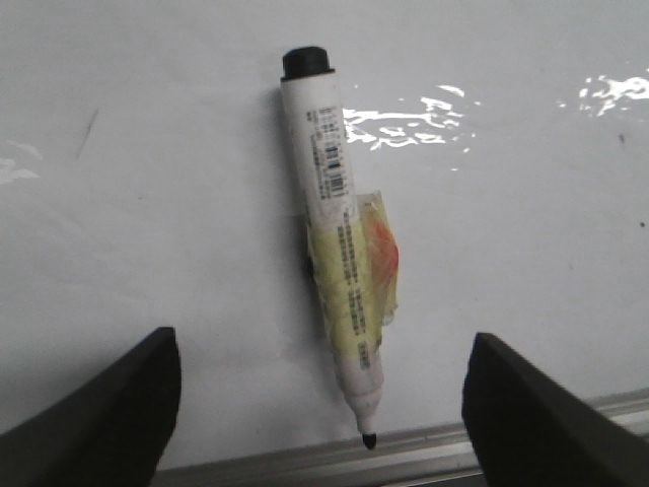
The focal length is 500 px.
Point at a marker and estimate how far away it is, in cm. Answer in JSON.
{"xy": [309, 83], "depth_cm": 13.5}
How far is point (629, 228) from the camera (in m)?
0.186
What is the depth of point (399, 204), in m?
0.174
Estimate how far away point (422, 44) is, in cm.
16.2
